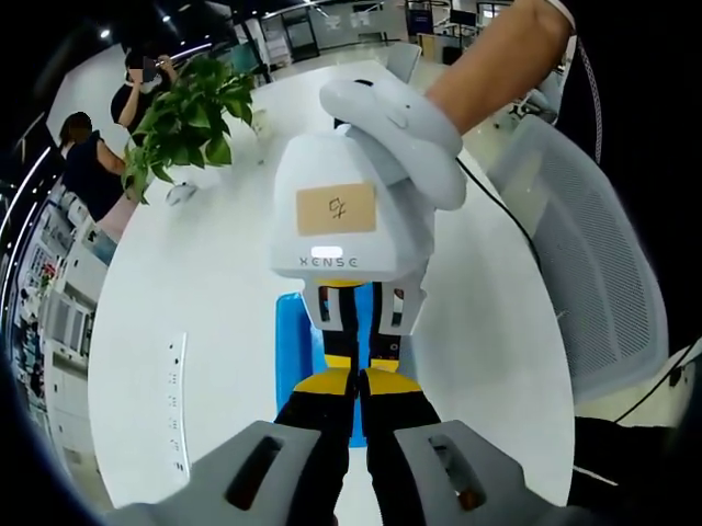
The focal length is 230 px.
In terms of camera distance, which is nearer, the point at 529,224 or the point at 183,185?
the point at 529,224

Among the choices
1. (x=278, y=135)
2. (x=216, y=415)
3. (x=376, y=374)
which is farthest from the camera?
(x=278, y=135)

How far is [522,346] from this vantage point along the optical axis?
0.729 feet

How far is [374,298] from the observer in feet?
0.518

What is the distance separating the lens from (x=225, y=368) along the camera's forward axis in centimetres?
26.8

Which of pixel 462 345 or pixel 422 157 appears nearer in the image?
pixel 422 157

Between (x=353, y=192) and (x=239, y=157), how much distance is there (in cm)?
66.5

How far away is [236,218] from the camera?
0.419 meters

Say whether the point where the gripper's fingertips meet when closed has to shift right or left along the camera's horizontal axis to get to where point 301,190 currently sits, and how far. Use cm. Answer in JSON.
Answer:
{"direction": "left", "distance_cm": 2.1}

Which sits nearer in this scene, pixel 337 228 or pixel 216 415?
pixel 337 228

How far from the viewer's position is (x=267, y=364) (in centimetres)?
26.6

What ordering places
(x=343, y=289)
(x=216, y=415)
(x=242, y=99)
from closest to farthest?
(x=343, y=289), (x=216, y=415), (x=242, y=99)

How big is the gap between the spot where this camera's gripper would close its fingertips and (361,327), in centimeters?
15.7

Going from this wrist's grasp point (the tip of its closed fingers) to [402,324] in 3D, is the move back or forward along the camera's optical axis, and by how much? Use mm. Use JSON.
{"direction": "forward", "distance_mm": 36}

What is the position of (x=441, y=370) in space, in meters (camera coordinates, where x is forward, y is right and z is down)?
(0.232, 0.098, 0.123)

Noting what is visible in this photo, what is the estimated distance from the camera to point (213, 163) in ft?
1.328

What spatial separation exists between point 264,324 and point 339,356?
0.566 feet

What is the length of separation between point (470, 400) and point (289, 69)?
576.8 cm

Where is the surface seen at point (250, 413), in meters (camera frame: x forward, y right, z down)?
(0.232, -0.137, 0.195)

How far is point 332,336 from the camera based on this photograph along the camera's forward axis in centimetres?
16.4

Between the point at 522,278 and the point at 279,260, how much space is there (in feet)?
1.064

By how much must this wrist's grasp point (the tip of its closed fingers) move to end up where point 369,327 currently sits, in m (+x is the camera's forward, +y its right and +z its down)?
(0.154, 0.012, 0.017)

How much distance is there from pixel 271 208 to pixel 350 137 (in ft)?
1.254

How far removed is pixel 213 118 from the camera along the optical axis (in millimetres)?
331

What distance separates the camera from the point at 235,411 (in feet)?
0.769

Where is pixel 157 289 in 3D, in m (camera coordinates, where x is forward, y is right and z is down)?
(0.367, -0.434, 0.057)

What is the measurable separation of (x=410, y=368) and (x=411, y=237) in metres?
0.213
